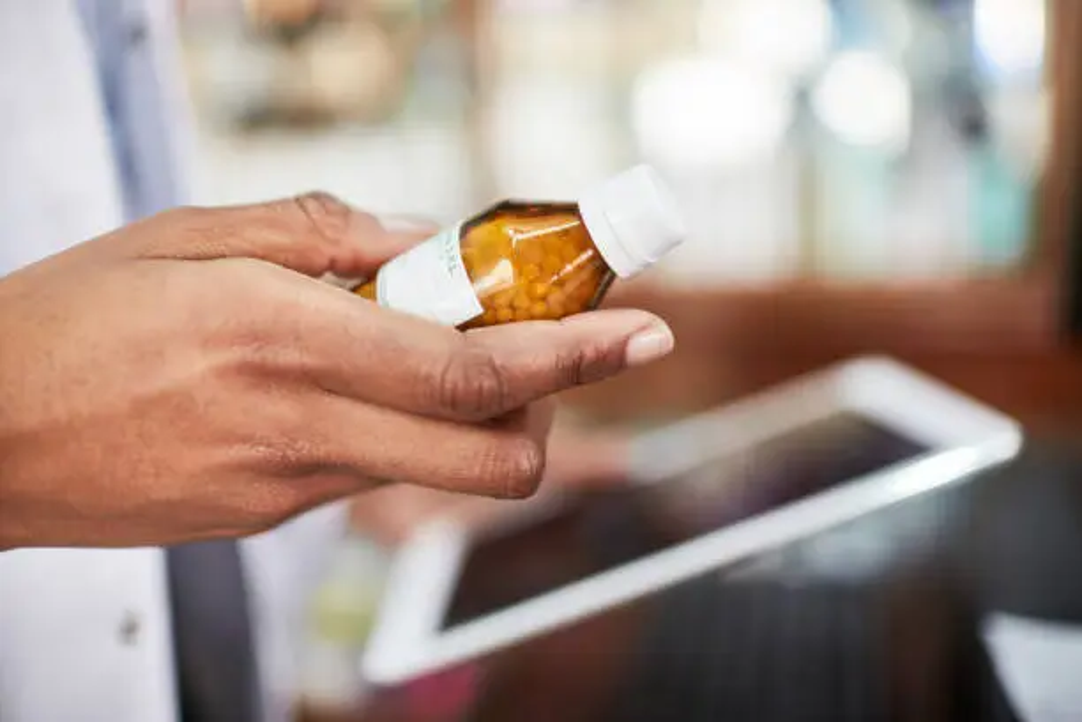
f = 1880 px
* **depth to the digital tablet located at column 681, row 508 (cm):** 64.6
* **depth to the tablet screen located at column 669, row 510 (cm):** 65.0
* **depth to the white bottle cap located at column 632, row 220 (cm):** 45.8
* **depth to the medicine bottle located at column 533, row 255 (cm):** 46.1
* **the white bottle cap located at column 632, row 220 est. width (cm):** 2.3
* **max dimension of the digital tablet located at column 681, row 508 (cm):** 21.6
